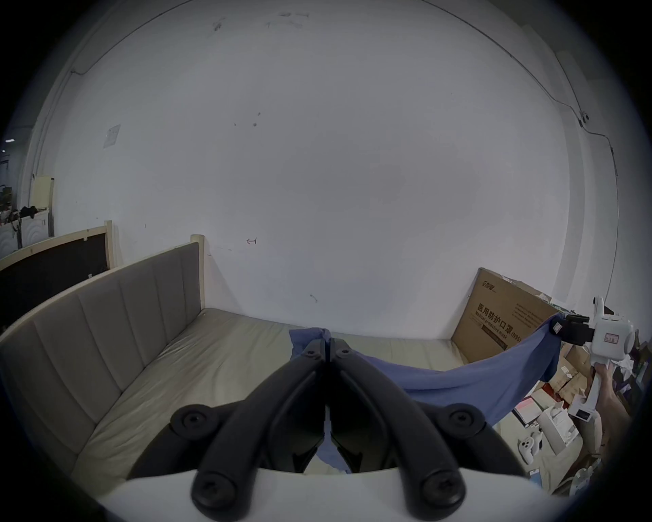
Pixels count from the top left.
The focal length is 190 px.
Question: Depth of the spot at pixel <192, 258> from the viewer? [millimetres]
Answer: Approximately 737 millimetres

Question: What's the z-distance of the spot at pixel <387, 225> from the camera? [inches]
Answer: Approximately 33.2 inches

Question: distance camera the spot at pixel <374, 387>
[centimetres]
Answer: Approximately 6.3 centimetres

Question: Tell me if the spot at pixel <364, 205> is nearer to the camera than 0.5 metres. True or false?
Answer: False

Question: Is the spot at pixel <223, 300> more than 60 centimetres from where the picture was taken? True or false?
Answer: True

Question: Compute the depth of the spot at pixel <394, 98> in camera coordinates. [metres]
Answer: Approximately 0.676 metres

